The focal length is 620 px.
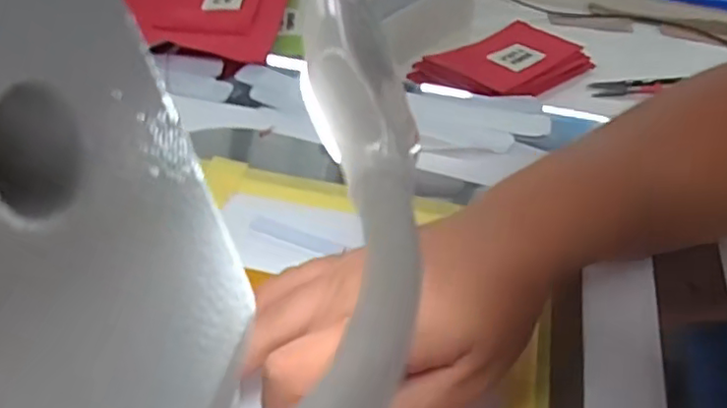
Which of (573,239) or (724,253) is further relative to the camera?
(724,253)

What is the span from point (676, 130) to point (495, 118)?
0.160 metres

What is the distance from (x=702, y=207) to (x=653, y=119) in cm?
6.0

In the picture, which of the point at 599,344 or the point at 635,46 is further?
the point at 635,46

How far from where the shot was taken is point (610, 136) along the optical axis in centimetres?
34.3

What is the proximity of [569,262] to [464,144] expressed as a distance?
0.577ft

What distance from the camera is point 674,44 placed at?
0.671 meters

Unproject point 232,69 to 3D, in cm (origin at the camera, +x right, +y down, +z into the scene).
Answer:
(-10.1, -10.7, 52.2)

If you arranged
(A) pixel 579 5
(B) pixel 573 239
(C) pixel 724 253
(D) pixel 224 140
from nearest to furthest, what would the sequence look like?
(B) pixel 573 239 → (C) pixel 724 253 → (D) pixel 224 140 → (A) pixel 579 5

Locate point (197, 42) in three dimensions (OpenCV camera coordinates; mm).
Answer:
(-140, -139, 575)

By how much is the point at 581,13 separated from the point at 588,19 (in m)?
0.012

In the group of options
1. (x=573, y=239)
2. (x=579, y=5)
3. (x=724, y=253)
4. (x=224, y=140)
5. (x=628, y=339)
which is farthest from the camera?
(x=579, y=5)

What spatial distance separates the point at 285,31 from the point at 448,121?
22.1 cm

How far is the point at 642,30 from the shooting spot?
2.188 feet

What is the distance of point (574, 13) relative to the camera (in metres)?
0.676

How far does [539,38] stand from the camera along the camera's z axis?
61.5 centimetres

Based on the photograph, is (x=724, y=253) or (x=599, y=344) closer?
(x=599, y=344)

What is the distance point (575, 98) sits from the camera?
54.9 centimetres

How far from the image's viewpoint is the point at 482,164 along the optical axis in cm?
44.4

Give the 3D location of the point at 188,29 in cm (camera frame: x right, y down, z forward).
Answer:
(-15.1, -15.4, 59.0)

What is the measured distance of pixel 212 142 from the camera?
18.44 inches

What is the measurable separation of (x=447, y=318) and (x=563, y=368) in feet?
0.322

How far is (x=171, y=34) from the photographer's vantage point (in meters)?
0.582
